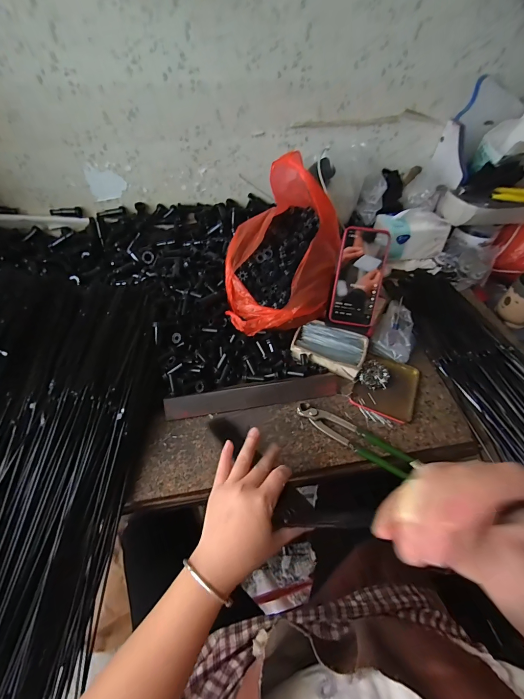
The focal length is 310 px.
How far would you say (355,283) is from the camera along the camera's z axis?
21.78 inches

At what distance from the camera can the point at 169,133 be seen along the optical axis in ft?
2.169

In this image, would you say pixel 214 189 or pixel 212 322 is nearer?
pixel 212 322

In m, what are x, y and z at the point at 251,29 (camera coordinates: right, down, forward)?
(-0.018, -0.581, 0.567)

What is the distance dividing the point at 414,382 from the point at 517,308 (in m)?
0.370

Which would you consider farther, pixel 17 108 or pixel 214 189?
pixel 214 189

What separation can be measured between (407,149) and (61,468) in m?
1.000

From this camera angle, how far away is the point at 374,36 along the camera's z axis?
0.615 metres

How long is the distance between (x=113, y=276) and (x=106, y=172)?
0.253 meters

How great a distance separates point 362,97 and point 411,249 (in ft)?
1.136

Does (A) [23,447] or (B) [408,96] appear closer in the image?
(A) [23,447]

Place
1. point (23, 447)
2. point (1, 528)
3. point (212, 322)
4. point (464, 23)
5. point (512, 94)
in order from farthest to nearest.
point (512, 94) > point (464, 23) > point (212, 322) > point (23, 447) > point (1, 528)

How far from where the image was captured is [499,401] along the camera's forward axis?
50.1cm

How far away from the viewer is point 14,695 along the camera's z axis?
30.3cm

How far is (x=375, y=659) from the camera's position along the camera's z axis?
21.5 cm

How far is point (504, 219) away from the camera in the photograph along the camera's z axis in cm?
74.8

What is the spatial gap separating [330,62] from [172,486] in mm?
831

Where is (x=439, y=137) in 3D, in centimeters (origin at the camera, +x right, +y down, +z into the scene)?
(44.3, -53.0, 78.2)

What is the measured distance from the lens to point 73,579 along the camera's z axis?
1.161ft

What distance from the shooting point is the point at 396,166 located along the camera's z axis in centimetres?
82.8

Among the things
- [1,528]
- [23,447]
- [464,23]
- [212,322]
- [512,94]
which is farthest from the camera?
[512,94]

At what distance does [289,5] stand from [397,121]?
0.341 metres

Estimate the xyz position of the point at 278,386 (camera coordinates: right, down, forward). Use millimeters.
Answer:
(29, 64, 533)
